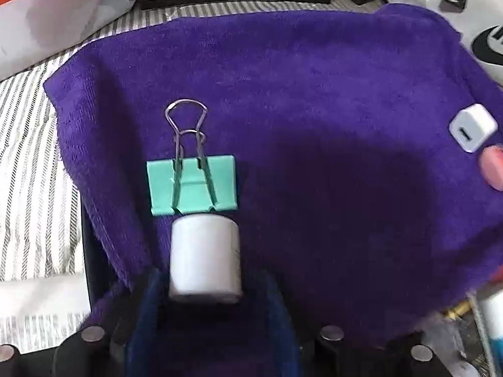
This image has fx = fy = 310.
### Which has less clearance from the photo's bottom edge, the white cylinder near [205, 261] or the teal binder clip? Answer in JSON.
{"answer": "the white cylinder"}

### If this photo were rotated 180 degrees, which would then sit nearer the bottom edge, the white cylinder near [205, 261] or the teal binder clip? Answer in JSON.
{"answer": "the teal binder clip"}

